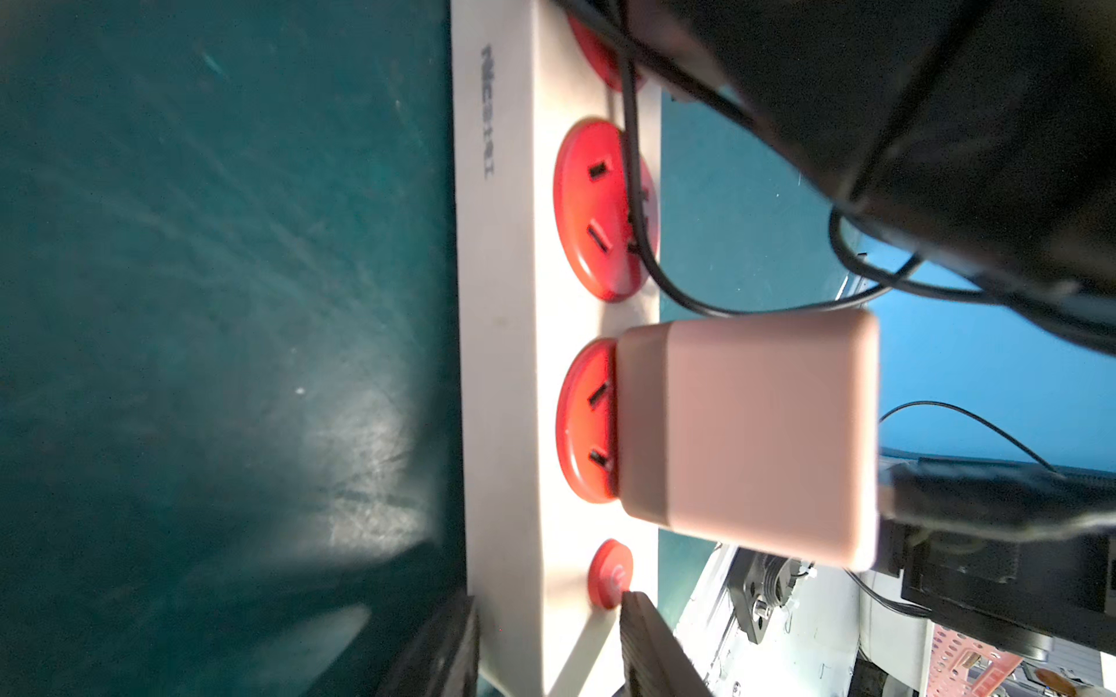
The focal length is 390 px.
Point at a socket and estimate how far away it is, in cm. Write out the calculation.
Pixel: (589, 419)
Edge pixels: (585, 346), (587, 502)
Size in pixels = √((587 - 585)² + (502 - 346)²) = 156 px
True size ≈ 3.2 cm
Depth = focal length · true size / size in pixels = 390 · 3.2 / 156 = 8.0 cm
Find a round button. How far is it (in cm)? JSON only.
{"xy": [611, 573], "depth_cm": 9.2}
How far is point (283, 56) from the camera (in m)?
0.07
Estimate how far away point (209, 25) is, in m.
0.06
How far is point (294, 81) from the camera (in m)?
0.07
